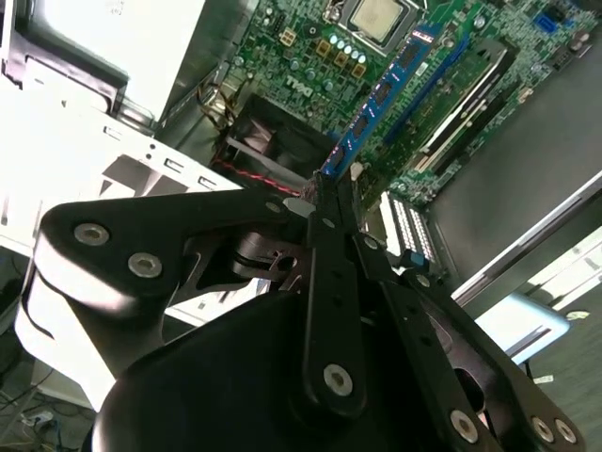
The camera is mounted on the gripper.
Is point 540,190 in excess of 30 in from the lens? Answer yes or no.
no
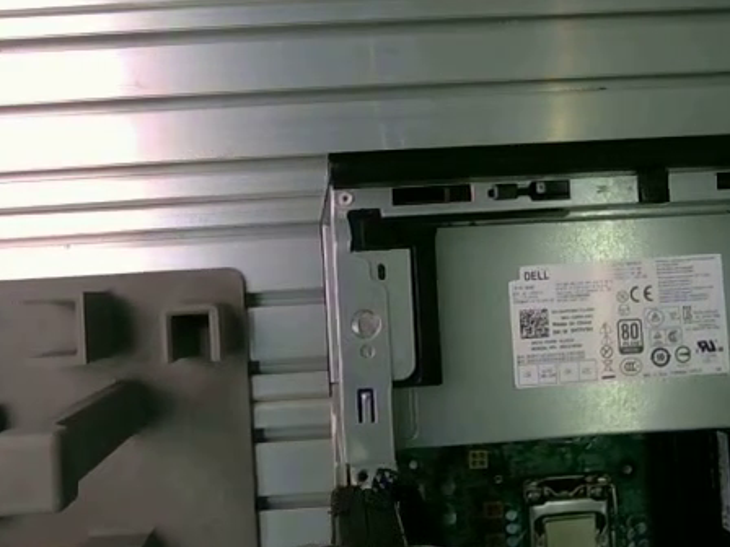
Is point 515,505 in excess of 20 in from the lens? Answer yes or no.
no
